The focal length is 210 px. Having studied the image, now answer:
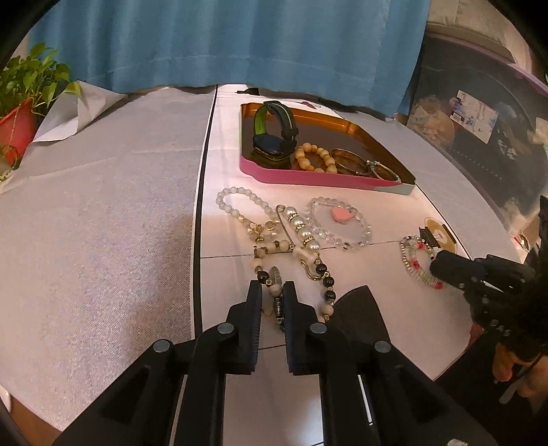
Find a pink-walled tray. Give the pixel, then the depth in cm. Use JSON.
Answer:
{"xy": [308, 179], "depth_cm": 21.3}

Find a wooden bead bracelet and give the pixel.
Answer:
[315, 157]

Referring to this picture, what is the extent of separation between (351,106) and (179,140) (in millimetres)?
600

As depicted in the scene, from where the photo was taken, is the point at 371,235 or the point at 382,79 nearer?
the point at 371,235

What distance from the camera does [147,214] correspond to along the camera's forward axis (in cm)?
16.0

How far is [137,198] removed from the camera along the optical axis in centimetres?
17.1

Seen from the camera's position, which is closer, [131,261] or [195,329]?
[195,329]

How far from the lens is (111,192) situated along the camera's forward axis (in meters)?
0.171

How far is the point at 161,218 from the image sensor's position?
0.160 m

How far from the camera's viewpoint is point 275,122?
35.0 cm

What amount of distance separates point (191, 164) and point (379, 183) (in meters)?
0.222

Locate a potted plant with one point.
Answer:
(19,102)

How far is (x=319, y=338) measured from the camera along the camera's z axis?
7.2 cm

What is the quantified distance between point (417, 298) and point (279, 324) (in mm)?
121

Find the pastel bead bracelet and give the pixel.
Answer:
(415, 264)

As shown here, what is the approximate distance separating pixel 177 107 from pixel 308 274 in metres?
0.446

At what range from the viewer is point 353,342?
73mm

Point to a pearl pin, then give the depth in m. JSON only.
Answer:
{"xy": [301, 230], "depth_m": 0.172}

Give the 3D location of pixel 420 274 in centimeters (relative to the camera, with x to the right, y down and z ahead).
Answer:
(14.0, 3.9, 16.0)

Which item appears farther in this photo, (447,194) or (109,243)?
(447,194)

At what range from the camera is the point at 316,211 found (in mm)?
192

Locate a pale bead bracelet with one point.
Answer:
[239, 206]

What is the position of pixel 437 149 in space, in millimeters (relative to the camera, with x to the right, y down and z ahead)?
(557, -280, 504)
